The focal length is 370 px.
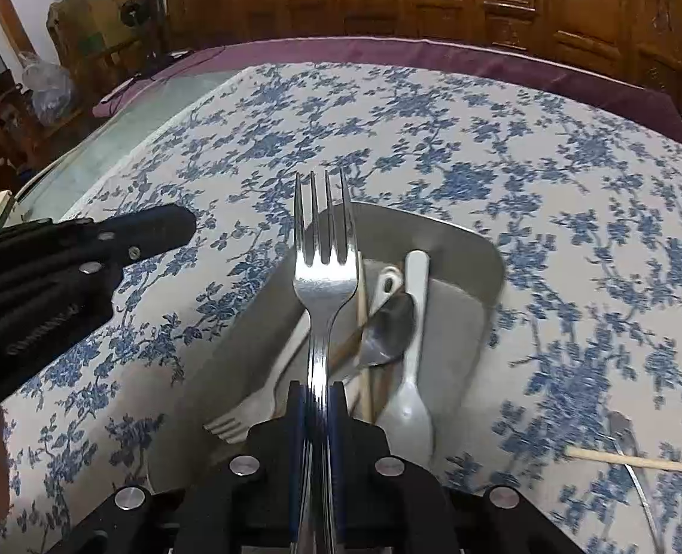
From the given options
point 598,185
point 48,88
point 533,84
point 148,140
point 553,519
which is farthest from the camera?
point 48,88

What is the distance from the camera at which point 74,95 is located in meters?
1.234

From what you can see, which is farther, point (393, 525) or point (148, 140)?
point (148, 140)

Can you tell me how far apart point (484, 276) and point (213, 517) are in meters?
0.195

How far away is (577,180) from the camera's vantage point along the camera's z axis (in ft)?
1.009

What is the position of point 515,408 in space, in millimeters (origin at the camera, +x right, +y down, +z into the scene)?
(104, 75, 191)

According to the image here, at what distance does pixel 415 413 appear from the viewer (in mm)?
191

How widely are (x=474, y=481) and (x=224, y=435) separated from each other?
14.7 centimetres

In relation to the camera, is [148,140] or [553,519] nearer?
[553,519]

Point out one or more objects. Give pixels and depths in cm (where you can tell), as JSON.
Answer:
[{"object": "white plastic fork", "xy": [258, 402], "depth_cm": 21.4}, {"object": "blue floral tablecloth", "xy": [587, 199], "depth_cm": 28.9}, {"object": "metal fork", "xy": [322, 283], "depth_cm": 14.9}, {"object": "white spoon", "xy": [411, 379], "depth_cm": 20.1}, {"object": "single chopstick", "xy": [659, 463]}, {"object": "metal spoon", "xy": [387, 337], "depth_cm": 20.4}]

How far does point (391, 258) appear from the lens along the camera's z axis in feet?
0.832

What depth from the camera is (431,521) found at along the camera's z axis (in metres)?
0.059

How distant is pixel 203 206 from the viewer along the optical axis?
35.6 cm

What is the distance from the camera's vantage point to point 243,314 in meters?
0.196

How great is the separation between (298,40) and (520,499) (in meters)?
1.399

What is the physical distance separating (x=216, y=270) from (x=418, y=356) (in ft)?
0.589

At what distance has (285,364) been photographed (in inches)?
8.90

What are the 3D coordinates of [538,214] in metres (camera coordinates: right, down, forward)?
(0.171, -0.056, 0.284)
